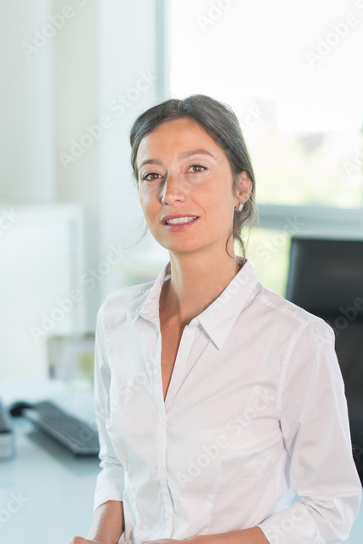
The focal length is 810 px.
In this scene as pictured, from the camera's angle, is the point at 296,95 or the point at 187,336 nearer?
the point at 187,336

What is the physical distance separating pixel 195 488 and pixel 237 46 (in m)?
2.68

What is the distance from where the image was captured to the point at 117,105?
3.64m

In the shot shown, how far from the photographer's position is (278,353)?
1.17 m

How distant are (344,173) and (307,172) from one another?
182mm

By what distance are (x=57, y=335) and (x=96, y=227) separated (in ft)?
4.56

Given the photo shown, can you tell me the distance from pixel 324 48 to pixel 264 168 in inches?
21.5

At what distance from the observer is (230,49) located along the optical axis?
3.54 meters

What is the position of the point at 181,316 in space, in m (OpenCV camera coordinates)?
(0.00, 0.07, 1.34)

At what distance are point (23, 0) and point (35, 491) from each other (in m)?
2.73

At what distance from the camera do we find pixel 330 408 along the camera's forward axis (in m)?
1.15

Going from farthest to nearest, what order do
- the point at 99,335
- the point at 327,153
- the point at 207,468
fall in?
the point at 327,153 → the point at 99,335 → the point at 207,468

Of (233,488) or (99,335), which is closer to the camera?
(233,488)

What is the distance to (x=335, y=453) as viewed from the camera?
1.15 meters

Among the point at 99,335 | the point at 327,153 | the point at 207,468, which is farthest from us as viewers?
the point at 327,153

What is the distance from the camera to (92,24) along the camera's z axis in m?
3.57

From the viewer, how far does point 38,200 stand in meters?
3.85

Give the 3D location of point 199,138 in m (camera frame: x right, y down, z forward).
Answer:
(0.03, -0.20, 1.26)

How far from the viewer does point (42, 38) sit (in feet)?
12.3

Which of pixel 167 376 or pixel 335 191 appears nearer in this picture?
pixel 167 376

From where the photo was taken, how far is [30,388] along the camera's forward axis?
232 centimetres

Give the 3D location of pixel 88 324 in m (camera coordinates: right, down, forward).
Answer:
(-0.43, 0.24, 3.74)

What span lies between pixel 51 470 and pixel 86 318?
1.96 m
